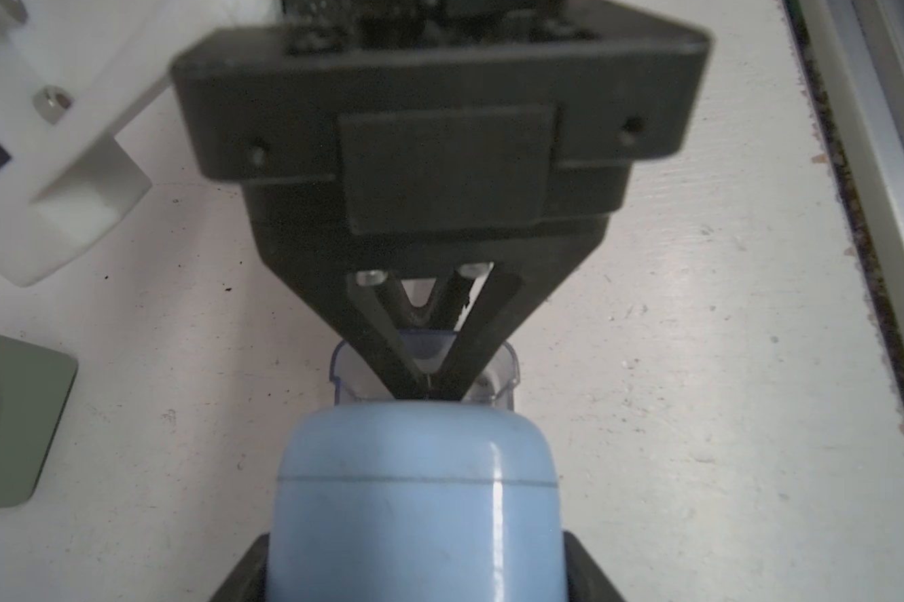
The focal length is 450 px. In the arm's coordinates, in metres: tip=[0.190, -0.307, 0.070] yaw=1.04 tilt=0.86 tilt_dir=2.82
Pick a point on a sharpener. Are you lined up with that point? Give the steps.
Sharpener: pixel (413, 504)
Where the gripper would land if lowered vertically: (391, 542)
Error right in the image ≈ 0.010 m
Error up in the image ≈ 0.008 m
Image right, in the arm's axes = (cos(yaw), sin(yaw)) = (cos(1.04), sin(1.04)) = (0.506, 0.862)
Image up, in the arm's axes = (-sin(yaw), cos(yaw)) = (-0.862, 0.506)
Move = error right × image right + error up × image up = 0.010 × (0.506, 0.862) + 0.008 × (-0.862, 0.506) = (-0.002, 0.013) m
New position = tip + move = (0.190, -0.307) + (-0.002, 0.013) = (0.188, -0.294) m
Distance to move = √((-0.002)² + 0.013²) = 0.013 m
Lined up (within 0.02 m)? 0.013 < 0.02, so yes
